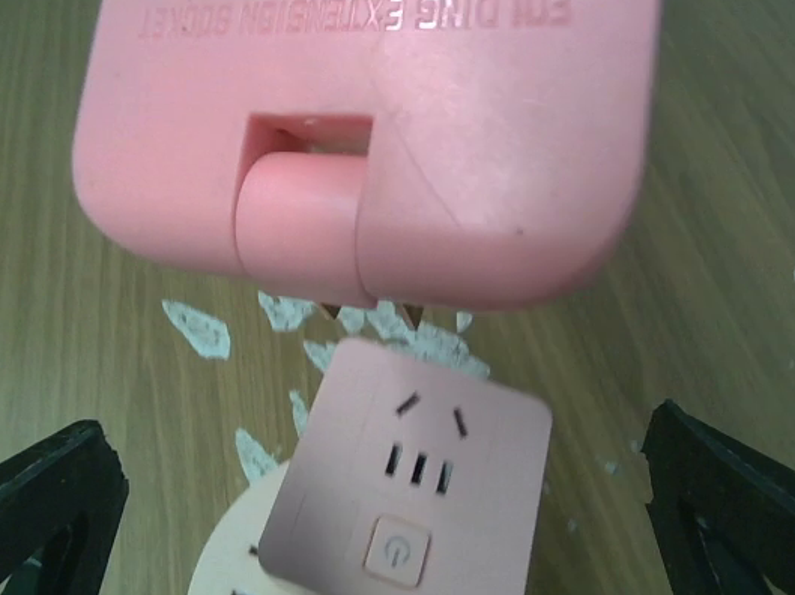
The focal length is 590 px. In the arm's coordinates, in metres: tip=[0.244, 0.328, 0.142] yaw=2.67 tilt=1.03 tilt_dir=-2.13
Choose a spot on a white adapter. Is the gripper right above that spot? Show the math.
White adapter: at (406, 507)
Where the gripper would land: (384, 452)
Error right in the image ≈ 0.011 m
Error up in the image ≈ -0.001 m
Image right, in the arm's axes = (cos(yaw), sin(yaw)) = (cos(2.67), sin(2.67)) = (-0.891, 0.454)
Image up, in the arm's axes = (-sin(yaw), cos(yaw)) = (-0.454, -0.891)
Move = error right × image right + error up × image up = 0.011 × (-0.891, 0.454) + (-0.001) × (-0.454, -0.891) = (-0.009, 0.006) m
New position = tip + move = (0.244, 0.328) + (-0.009, 0.006) = (0.235, 0.334) m
Distance to move = √((-0.009)² + 0.006²) = 0.011 m
Lined up (within 0.02 m)? 0.011 < 0.02, so yes
